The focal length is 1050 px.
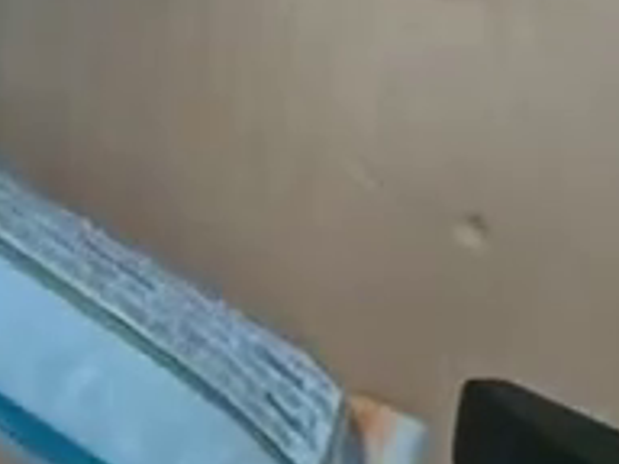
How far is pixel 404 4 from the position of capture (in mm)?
138

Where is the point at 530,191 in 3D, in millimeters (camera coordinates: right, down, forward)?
(27, -5, 144)

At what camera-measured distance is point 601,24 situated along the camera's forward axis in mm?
142

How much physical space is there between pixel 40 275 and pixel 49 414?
17 millimetres

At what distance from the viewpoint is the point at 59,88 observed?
134 millimetres

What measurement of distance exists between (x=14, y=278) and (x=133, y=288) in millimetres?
16

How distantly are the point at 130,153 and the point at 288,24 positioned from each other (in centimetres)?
2.6

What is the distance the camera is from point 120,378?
11.5 centimetres

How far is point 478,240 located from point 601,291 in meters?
0.017

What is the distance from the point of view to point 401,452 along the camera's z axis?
146 millimetres

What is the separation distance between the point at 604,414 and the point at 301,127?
0.184 feet

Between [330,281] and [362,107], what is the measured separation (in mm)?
23

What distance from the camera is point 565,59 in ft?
0.467

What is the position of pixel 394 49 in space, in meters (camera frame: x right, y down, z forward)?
(0.010, -0.023, 0.139)

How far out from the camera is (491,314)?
0.479 ft

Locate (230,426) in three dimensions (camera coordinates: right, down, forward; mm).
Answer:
(-10, 23, 121)

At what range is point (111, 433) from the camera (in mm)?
113

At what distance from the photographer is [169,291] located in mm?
129
